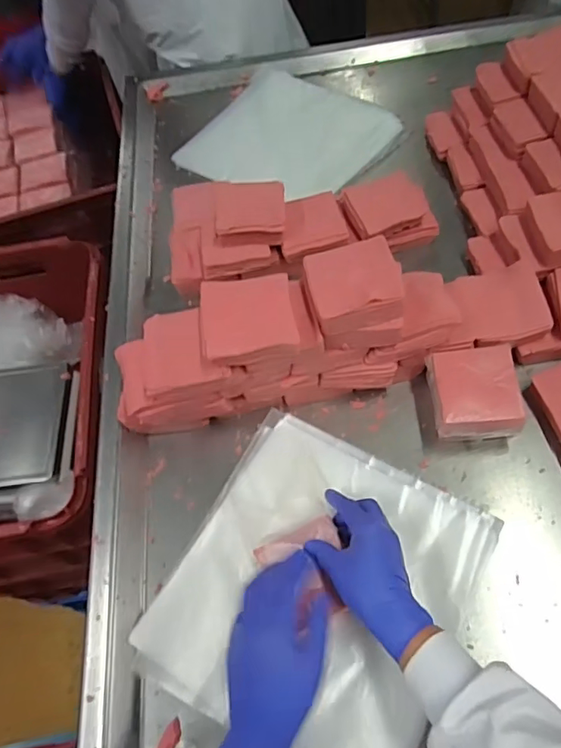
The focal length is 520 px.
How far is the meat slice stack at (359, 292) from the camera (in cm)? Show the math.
Edge pixels: (364, 240), (364, 348)
Actual size: about 11.6 cm
Apparent size = 348 - 240 = 108 px
Depth = focal length * actual size / apparent size = 520 * 11.6 / 108 = 55.9 cm
